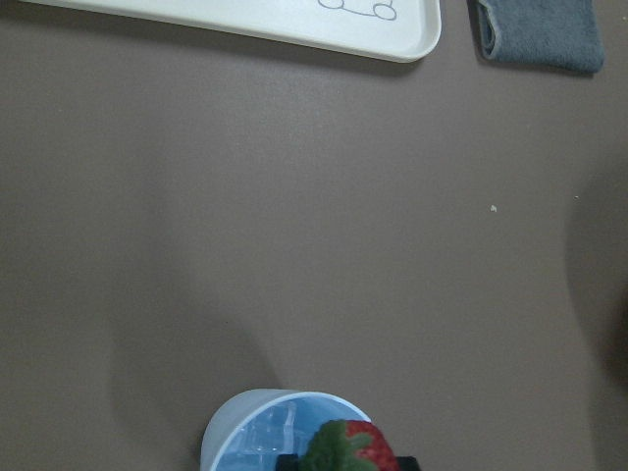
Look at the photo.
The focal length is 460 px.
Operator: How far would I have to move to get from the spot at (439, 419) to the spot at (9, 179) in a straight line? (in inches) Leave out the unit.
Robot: 10.9
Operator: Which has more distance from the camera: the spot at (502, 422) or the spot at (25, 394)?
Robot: spot at (502, 422)
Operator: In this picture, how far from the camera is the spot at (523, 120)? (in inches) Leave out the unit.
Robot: 13.8
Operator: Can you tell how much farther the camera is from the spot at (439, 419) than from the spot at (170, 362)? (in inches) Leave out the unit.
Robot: 1.8
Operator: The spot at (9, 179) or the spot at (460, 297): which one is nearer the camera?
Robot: spot at (9, 179)
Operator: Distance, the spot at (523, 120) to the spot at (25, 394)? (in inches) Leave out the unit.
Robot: 14.4
